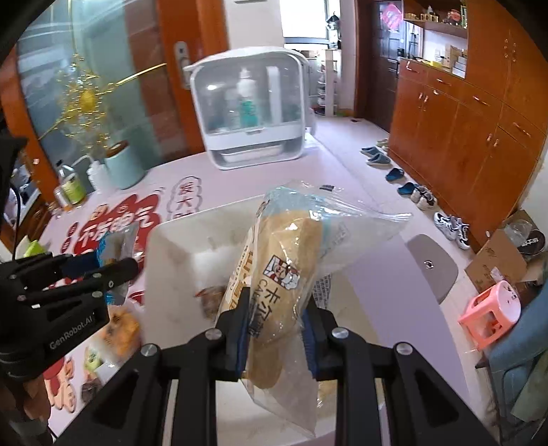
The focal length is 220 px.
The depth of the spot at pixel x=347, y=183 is 47 cm.
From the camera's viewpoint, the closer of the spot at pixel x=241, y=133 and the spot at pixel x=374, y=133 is the spot at pixel x=241, y=133.
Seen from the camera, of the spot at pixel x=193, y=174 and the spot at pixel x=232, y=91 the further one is the spot at pixel x=193, y=174.
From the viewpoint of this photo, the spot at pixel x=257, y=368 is 10 cm away.
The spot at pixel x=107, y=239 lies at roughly 14 cm from the camera.
